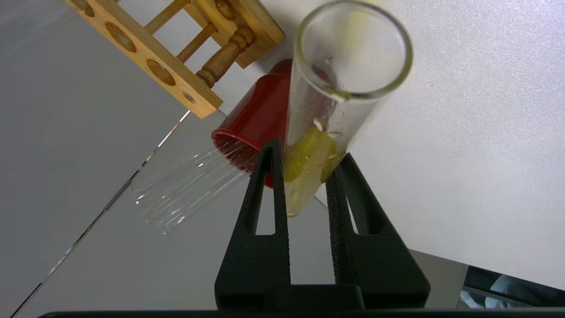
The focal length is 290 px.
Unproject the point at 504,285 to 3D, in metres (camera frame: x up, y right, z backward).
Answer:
(-0.366, 0.639, -0.800)

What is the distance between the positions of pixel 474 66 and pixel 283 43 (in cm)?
13.6

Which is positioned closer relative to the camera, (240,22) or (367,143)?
(240,22)

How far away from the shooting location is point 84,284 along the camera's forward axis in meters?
0.34

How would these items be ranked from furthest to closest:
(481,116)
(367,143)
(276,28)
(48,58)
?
1. (48,58)
2. (367,143)
3. (276,28)
4. (481,116)

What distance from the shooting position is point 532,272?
1.036 feet

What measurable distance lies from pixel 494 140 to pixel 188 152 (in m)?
0.34

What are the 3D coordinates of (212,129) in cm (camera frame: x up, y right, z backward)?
(4.0, -9.9, -41.9)

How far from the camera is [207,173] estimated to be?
415mm

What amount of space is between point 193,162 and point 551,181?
0.38 metres

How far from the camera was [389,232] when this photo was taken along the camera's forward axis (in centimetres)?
8.1

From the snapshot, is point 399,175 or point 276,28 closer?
point 276,28

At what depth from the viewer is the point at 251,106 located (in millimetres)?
215

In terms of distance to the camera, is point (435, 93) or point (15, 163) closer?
point (435, 93)

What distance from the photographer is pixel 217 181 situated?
1.386 ft

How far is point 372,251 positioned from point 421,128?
0.18m

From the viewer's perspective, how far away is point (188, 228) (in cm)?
40.2

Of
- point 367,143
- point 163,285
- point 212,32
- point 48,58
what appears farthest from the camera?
point 163,285

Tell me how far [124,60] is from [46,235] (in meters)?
0.23

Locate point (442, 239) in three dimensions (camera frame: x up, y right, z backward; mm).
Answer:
(-109, 215, -373)

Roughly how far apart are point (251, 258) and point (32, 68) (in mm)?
385

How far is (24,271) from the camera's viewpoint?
31.6 cm

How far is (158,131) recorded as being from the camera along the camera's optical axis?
0.38 meters
